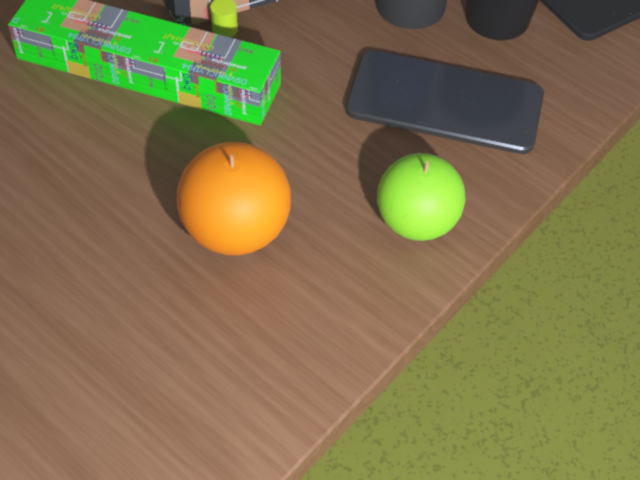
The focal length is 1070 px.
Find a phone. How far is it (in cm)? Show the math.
Position in the image: (446, 101)
Endpoints: (353, 82), (538, 120)
Size in the image = √((538 - 353)² + (120 - 82)²) = 189 px
Real size ≈ 14.8 cm
Distance = focal length · real size / size in the image = 1070 · 14.8 / 189 = 83.8 cm
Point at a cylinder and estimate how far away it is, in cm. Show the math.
Position in the image: (224, 17)
Endpoints: (212, 19), (236, 18)
Size in the image = √((236 - 212)² + (19 - 18)²) = 24 px
Real size ≈ 1.9 cm
Distance = focal length · real size / size in the image = 1070 · 1.9 / 24 = 84.7 cm
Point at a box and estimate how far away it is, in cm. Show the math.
Position in the image: (149, 56)
Endpoints: (13, 18), (277, 90)
Size in the image = √((277 - 13)² + (90 - 18)²) = 274 px
Real size ≈ 21.3 cm
Distance = focal length · real size / size in the image = 1070 · 21.3 / 274 = 83.2 cm
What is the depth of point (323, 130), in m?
0.830
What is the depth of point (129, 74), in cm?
83.2
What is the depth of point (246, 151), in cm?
72.5
